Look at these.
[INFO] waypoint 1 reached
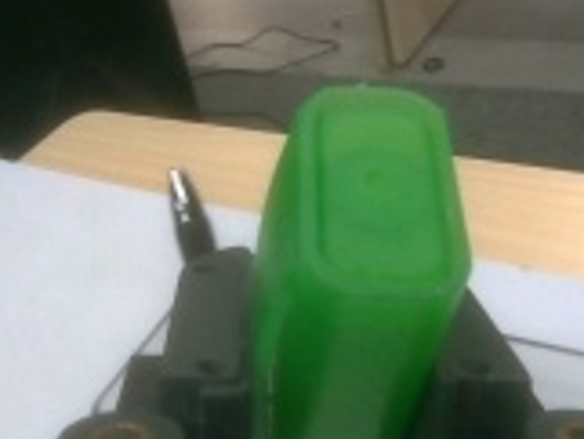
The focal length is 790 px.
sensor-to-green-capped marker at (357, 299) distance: 7 centimeters
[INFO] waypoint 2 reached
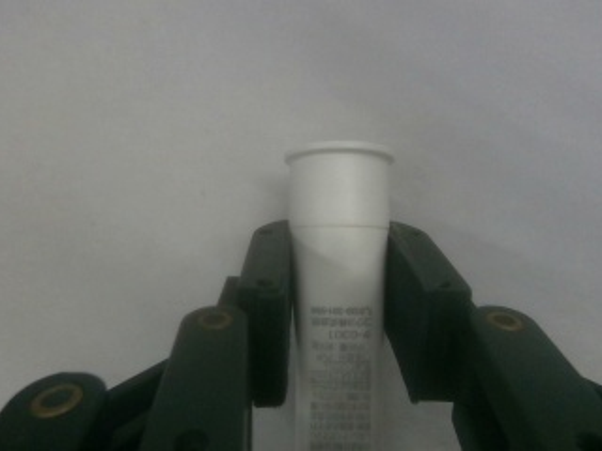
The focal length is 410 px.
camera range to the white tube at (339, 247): 8 centimeters
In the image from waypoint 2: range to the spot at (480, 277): 11 centimeters
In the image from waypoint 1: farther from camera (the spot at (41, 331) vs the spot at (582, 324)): the spot at (41, 331)
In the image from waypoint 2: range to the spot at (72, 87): 12 centimeters
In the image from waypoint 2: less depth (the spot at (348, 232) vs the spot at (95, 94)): the spot at (348, 232)
